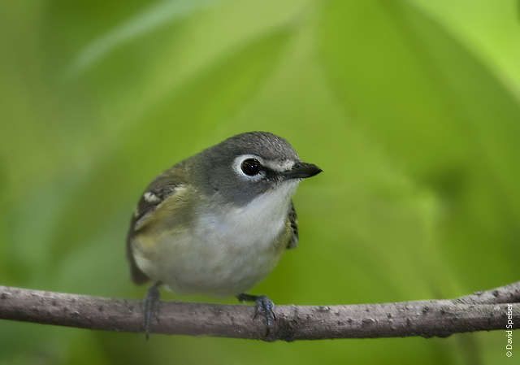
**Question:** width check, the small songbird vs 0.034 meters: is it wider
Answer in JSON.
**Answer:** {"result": true}

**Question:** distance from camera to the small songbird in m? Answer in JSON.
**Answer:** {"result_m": 0.212}

